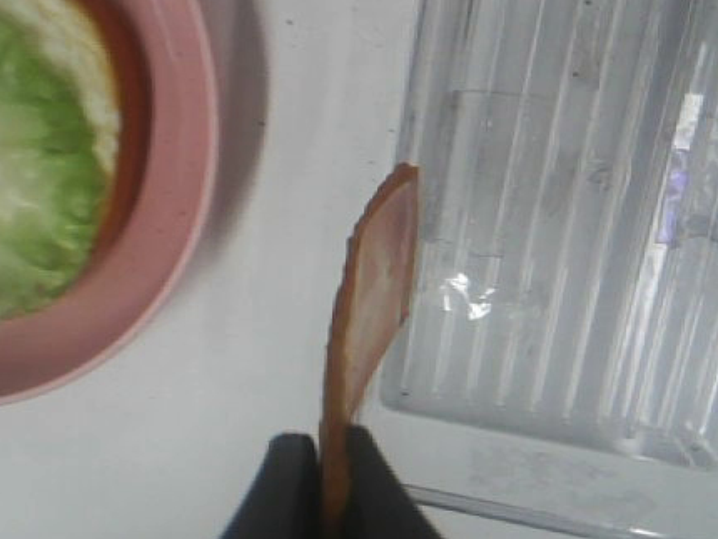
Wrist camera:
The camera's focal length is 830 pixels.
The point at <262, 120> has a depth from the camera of 27.9 cm.
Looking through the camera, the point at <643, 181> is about 28.1 cm away.
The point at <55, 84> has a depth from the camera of 24.8 cm.
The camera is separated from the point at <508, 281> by 29.0 cm.
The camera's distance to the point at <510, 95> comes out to 27.6 cm.
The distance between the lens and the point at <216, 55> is 27.4 cm.
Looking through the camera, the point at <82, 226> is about 26.2 cm away.
